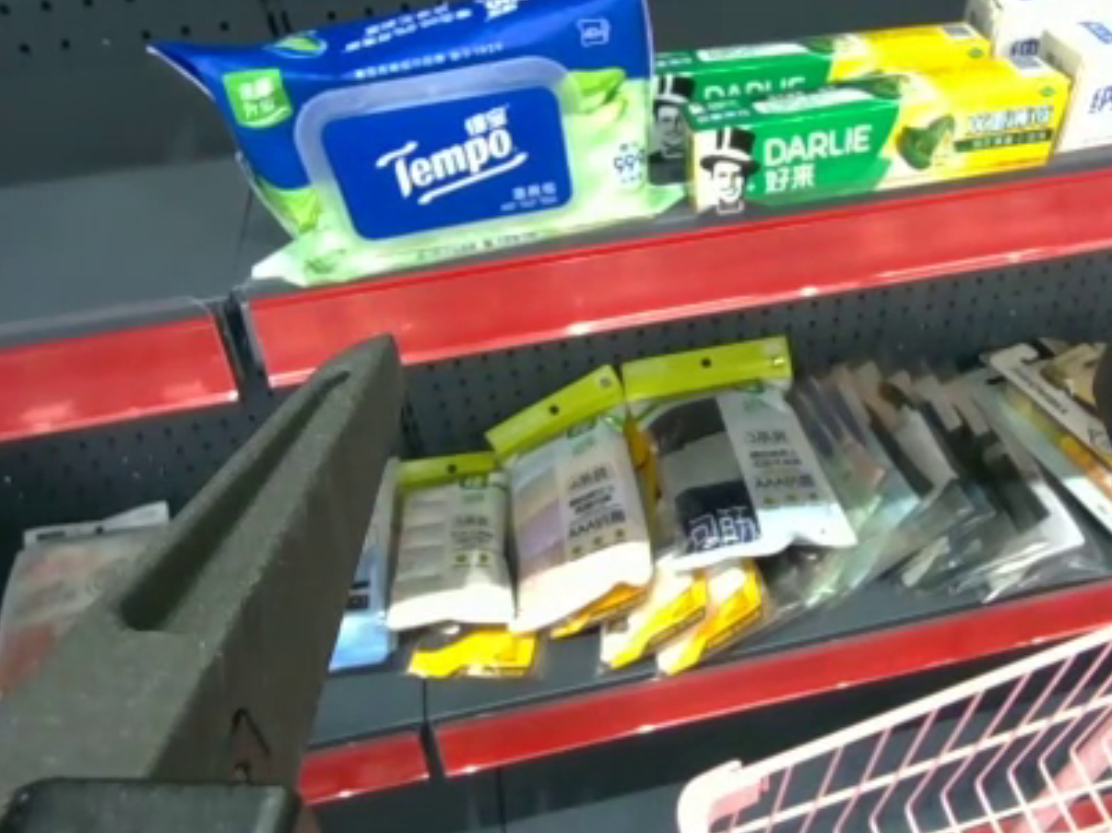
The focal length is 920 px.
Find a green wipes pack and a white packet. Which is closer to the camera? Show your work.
Green wipes pack: pixel (441, 123), depth ≈ 35.6 cm
White packet: pixel (582, 549), depth ≈ 72.3 cm
Compare the depths: 35.6 < 72.3
Closer to the camera: green wipes pack
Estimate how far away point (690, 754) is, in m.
0.881
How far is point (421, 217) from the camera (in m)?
0.381
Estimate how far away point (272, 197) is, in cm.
36.6
